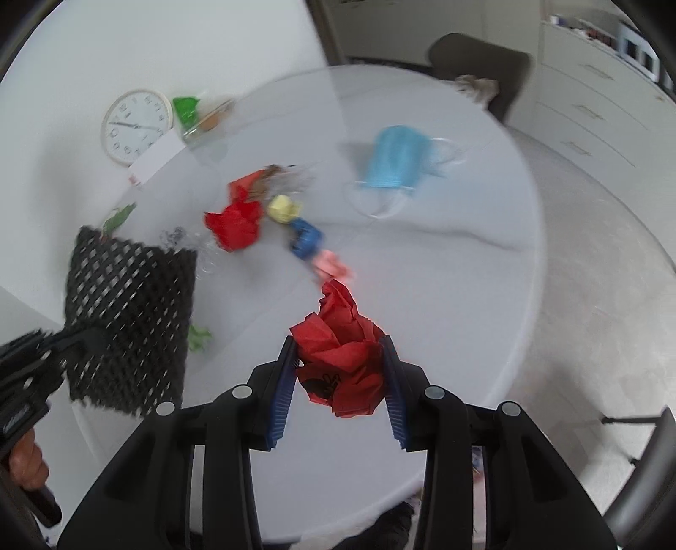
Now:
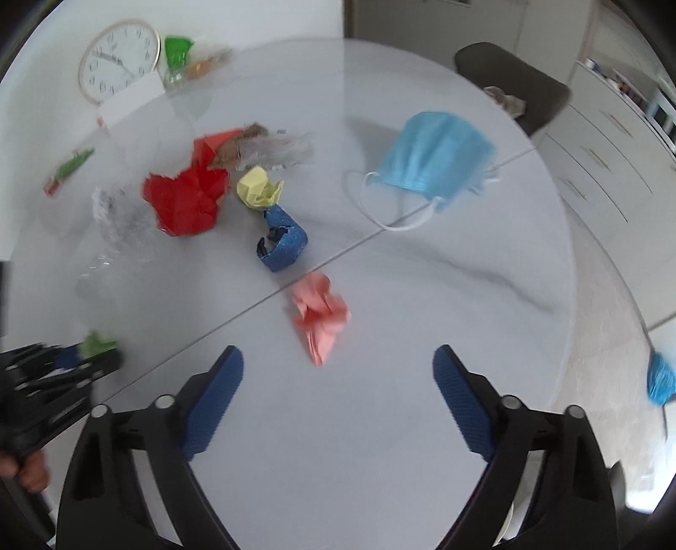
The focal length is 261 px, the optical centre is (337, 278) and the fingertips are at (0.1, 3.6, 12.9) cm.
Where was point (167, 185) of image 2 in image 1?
[216, 219]
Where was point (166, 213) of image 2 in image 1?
[222, 237]
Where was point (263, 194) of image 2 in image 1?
[289, 213]
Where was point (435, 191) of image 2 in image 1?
[404, 183]
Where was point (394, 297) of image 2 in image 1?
[387, 261]
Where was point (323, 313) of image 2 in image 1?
[337, 274]
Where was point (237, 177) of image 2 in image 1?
[267, 204]
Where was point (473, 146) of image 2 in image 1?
[418, 146]
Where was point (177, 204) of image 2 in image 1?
[228, 230]
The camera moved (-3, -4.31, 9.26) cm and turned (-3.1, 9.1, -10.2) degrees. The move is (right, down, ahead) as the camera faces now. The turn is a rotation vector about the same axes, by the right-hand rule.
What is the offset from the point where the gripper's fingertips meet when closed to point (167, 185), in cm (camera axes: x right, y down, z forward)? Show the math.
In image 1: (216, 219)
Lens distortion: too large to triangulate
Depth by eye ≈ 20.6 cm
Right of the camera ≈ -16.9 cm
Down from the camera ≈ -9.2 cm
Offset = (right, down, depth) - fingertips = (-16.9, -9.2, 20.6) - (0.1, 3.6, 12.9) = (-17.0, -12.8, 7.7) cm
Would the fingertips close on that exact spot? no
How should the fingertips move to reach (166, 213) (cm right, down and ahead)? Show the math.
In image 1: (222, 237)
Lens distortion: too large to triangulate
Depth by eye ≈ 19.4 cm
Right of the camera ≈ -15.4 cm
Down from the camera ≈ -5.9 cm
Offset = (right, down, depth) - fingertips = (-15.4, -5.9, 19.4) - (0.1, 3.6, 12.9) = (-15.5, -9.5, 6.5) cm
Would the fingertips close on that exact spot? no
